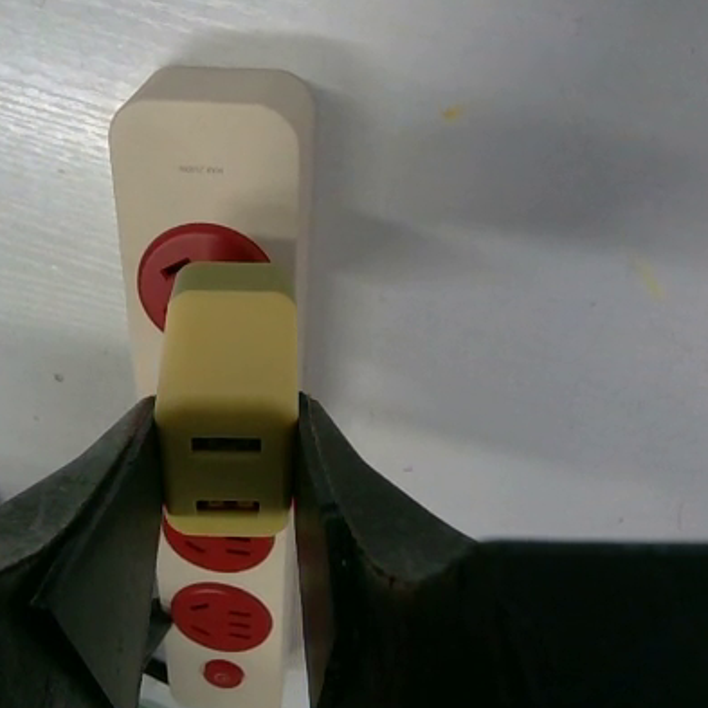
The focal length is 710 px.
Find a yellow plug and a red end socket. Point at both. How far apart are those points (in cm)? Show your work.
Yellow plug: at (229, 382), depth ≈ 13.3 cm
Red end socket: at (197, 242), depth ≈ 16.7 cm
Gap in the image plane ≈ 3.1 cm
Depth gap = 16.7 - 13.3 = 3.4 cm
Total distance = √(gap in the image plane² + depth gap²) = √(3.1² + 3.4²) = 4.6 cm
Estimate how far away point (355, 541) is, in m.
0.074
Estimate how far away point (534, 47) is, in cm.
16.6
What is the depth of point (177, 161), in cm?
16.0
